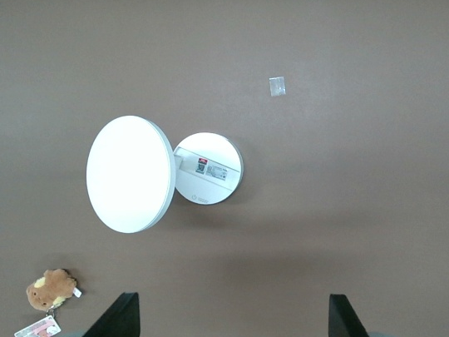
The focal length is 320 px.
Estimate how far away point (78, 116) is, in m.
0.56
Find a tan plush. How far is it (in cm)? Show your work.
Pixel: (48, 292)
Endpoints: (40, 278), (62, 302)
Size in the image = √((62 − 40)² + (302 − 278)²) = 33 px
Actual size ≈ 5.5 cm
Depth = focal length × actual size ÷ size in the image = 320 × 5.5 ÷ 33 = 53.3 cm
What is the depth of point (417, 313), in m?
0.56
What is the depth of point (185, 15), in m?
0.53
